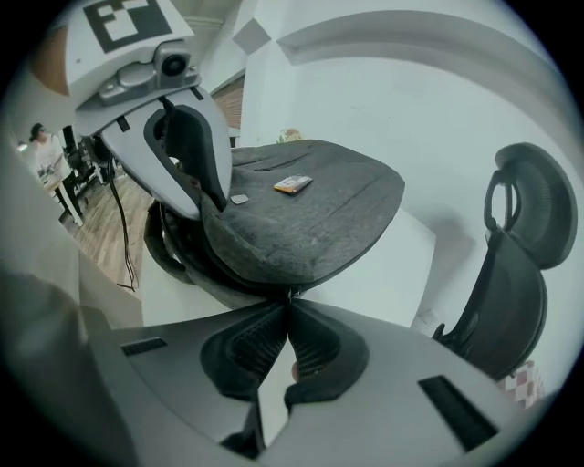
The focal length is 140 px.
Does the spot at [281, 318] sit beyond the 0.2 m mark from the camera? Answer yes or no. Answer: no
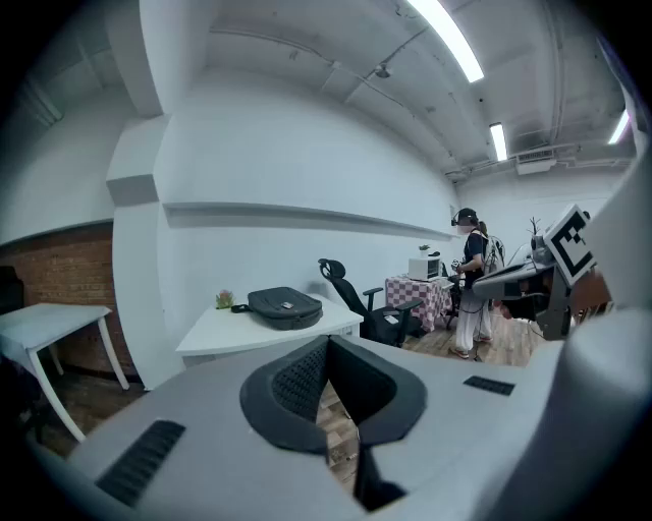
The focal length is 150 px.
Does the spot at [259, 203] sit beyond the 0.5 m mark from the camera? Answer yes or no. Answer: yes
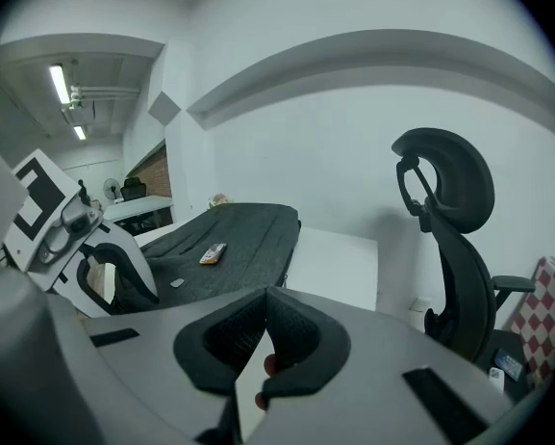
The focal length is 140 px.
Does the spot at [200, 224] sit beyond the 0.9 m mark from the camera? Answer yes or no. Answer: no
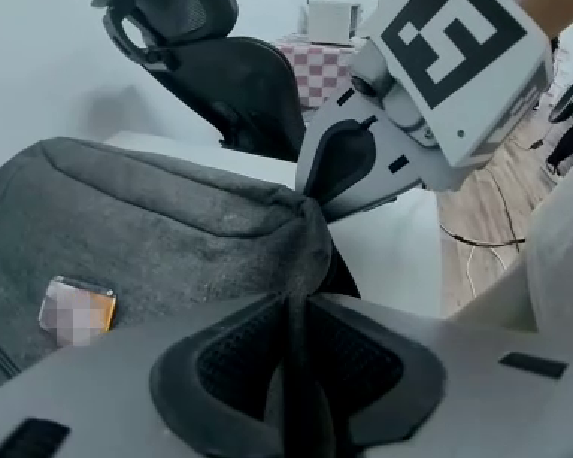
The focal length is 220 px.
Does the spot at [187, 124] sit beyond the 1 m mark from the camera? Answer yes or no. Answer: no
